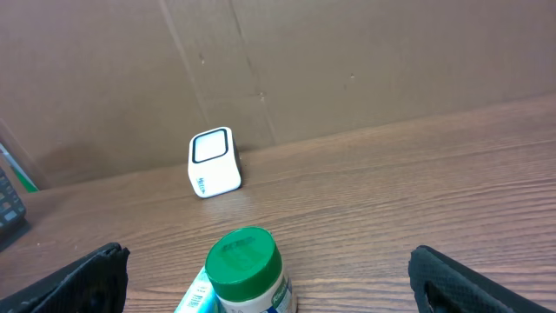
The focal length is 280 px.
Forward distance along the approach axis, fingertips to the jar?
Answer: 9.1 centimetres.
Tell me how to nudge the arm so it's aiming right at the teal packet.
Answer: 7.1 centimetres left, 16.0 centimetres down.
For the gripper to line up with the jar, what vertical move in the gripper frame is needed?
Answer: 11.3 centimetres down.
